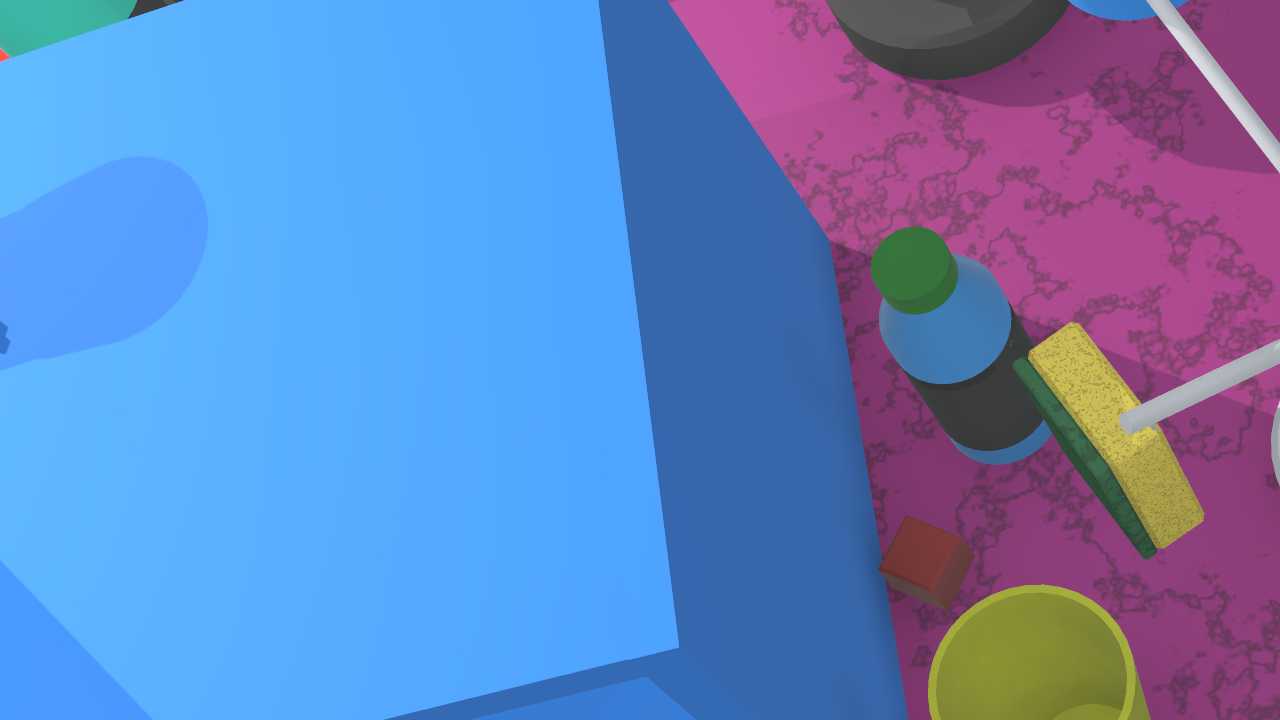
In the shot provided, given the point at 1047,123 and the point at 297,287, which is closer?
the point at 297,287

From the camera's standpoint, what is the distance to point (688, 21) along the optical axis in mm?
1264

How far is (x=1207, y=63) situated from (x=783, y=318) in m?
0.221

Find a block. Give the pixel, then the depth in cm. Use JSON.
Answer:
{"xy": [926, 562], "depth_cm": 108.2}

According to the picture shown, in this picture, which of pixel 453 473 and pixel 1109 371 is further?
pixel 1109 371

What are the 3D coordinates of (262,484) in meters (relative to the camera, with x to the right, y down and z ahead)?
(-0.123, 0.041, 0.891)

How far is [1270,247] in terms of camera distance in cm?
111.2

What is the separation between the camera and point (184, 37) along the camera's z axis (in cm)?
98.4

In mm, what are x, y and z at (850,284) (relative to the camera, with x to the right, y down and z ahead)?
(90, -32, 1175)

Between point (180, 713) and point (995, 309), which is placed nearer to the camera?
point (180, 713)

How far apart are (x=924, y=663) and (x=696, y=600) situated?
0.271 m

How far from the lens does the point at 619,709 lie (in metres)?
1.114

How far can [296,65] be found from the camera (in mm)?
959

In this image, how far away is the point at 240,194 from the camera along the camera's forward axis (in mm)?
945

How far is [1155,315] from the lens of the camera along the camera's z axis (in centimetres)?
111.8

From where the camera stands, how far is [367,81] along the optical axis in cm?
94.5

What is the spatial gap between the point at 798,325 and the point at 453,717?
296 mm

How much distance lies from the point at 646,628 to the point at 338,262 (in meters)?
0.182
